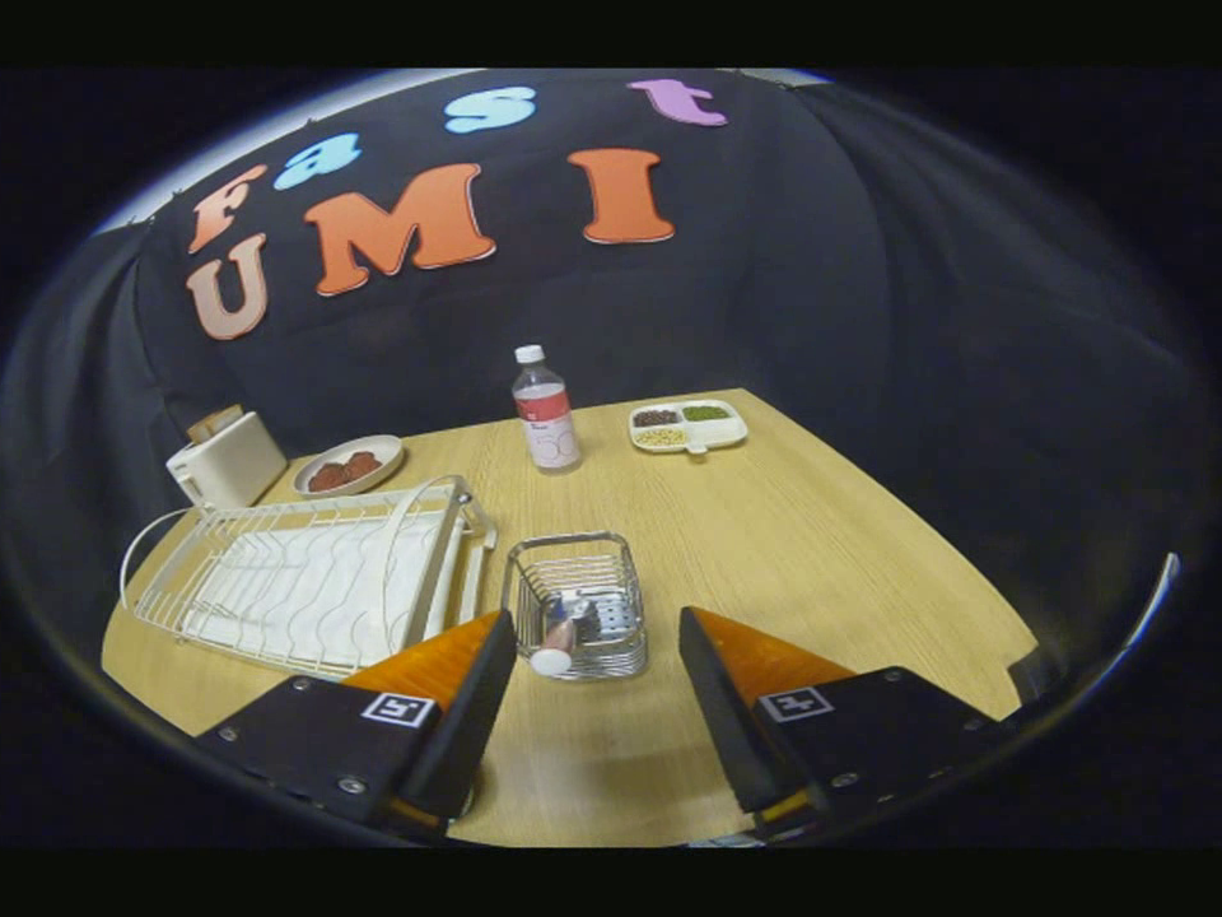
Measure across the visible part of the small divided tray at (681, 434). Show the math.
Actual span ≈ 17.1 cm
Edges: (629, 427), (746, 427)
Span in the image = 746 - 629 = 117 px
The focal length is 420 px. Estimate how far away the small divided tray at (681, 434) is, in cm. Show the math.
Depth = focal length * actual span / span in the image = 420 * 17.1 / 117 = 61.4 cm
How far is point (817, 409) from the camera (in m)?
0.79
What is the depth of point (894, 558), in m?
0.30
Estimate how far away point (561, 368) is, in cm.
73.6
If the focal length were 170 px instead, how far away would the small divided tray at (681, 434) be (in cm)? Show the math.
Depth = focal length * actual span / span in the image = 170 * 17.1 / 117 = 24.8 cm
